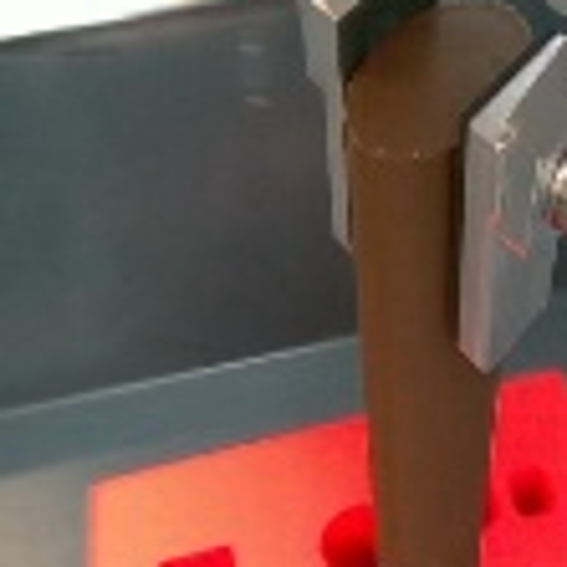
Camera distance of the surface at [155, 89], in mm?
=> Approximately 394 millimetres
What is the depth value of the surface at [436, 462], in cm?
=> Approximately 16 centimetres
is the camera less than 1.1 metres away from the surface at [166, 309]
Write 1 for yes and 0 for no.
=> 1
